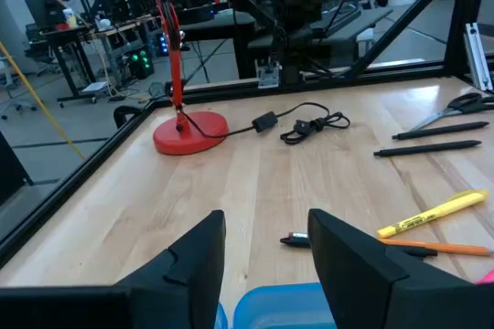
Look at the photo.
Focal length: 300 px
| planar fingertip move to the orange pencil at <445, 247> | 190 mm to the right / 113 mm down. |
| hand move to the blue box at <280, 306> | 26 mm to the right / 139 mm down / 96 mm forward. |
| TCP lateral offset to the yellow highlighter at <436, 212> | 203 mm to the right. |
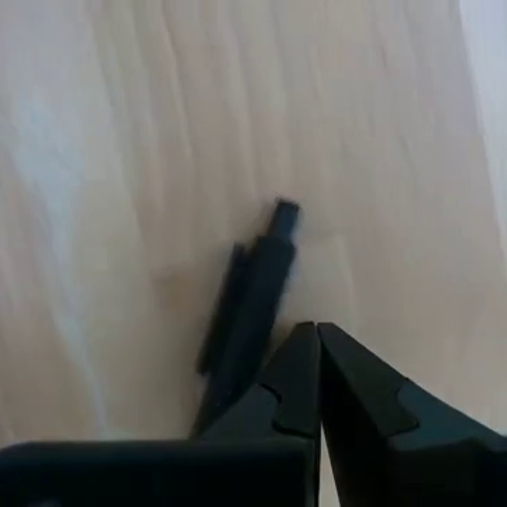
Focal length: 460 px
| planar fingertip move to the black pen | 15 mm to the left / 16 mm up. |
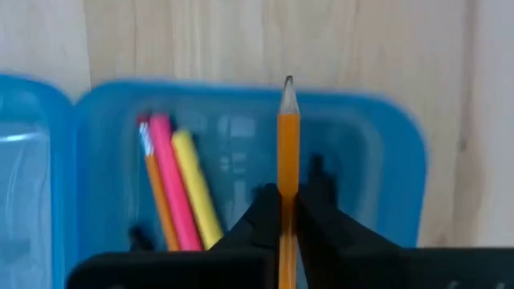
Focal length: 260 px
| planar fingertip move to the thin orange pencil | 0 mm to the right / 26 mm up. |
